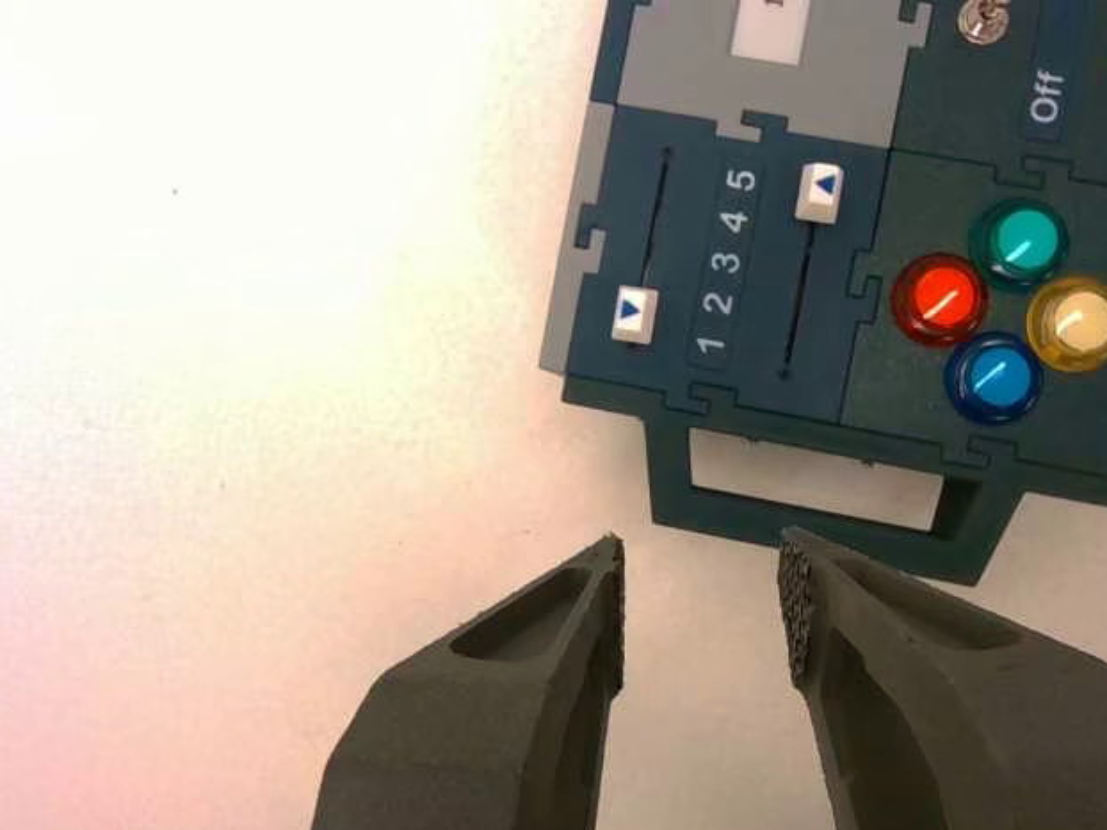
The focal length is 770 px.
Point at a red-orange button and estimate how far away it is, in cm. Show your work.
Location: (940, 301)
Endpoints: (892, 299), (986, 299)
Span in pixels = 986 − 892 = 94 px
Physical span ≈ 3.2 cm
Depth = focal length × physical span / span in pixels = 770 × 3.2 / 94 = 26.2 cm
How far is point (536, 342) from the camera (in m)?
0.38
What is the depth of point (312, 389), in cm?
38.5
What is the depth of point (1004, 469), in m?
0.27
